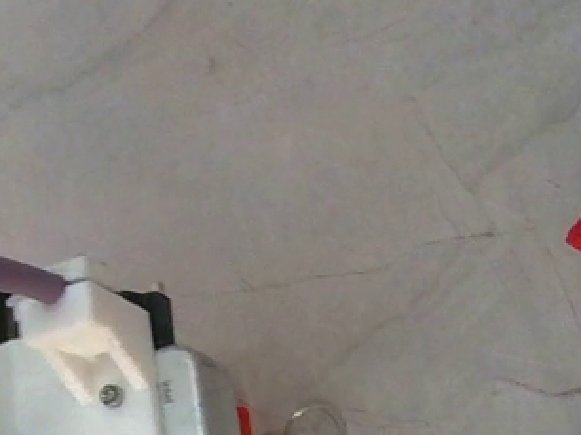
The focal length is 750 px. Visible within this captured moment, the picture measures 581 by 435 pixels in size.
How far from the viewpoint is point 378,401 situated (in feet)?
0.824

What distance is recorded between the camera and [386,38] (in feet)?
0.929

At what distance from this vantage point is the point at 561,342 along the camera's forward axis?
22.2 centimetres

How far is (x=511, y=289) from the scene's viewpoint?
23.4 cm

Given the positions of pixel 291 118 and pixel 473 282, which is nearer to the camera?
pixel 473 282

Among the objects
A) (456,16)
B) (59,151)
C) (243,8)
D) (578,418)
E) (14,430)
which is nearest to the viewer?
(14,430)

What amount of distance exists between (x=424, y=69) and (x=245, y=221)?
0.290 feet

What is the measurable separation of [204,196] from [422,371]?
0.126 m

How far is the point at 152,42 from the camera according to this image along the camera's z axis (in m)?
0.365

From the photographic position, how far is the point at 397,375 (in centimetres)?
25.0

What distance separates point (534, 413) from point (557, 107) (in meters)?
0.091

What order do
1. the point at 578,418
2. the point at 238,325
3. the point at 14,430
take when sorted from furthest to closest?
1. the point at 238,325
2. the point at 578,418
3. the point at 14,430

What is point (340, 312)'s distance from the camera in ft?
0.881

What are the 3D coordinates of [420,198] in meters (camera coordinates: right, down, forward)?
(0.043, -0.006, 0.260)

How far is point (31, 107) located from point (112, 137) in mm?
83

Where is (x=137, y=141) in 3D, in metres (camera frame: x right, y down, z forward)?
(-0.073, -0.036, 0.357)

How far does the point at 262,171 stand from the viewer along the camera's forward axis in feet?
1.002

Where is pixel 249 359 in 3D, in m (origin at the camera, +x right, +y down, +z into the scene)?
(-0.016, 0.056, 0.288)

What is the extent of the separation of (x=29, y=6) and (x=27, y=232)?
0.462 feet

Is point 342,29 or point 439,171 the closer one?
point 439,171

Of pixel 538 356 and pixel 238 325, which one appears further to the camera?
pixel 238 325

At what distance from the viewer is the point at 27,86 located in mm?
430

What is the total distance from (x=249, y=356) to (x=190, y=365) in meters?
0.117
